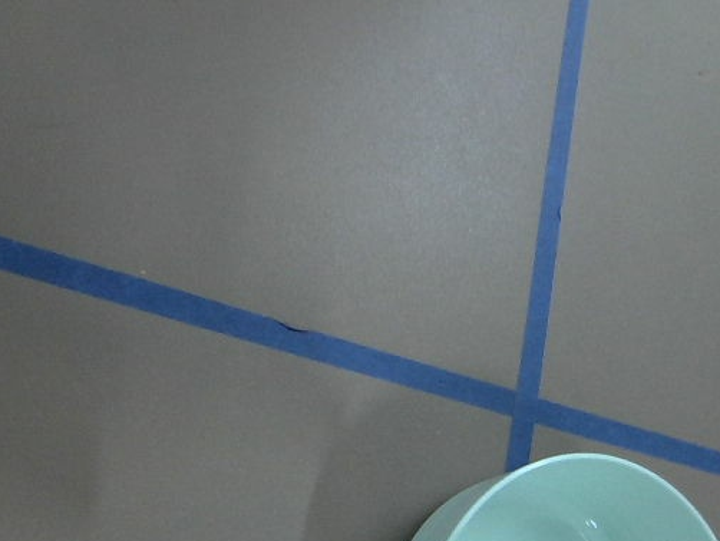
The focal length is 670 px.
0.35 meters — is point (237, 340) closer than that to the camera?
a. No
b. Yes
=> b
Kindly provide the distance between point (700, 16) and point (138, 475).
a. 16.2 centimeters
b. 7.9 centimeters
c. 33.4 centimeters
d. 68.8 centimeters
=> c
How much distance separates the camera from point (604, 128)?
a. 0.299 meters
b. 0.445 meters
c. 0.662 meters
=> a
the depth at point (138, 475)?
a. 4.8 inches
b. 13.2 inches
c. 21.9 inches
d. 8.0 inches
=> d
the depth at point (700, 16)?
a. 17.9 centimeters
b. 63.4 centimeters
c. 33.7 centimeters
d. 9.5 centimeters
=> c
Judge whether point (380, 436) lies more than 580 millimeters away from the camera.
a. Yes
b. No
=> b
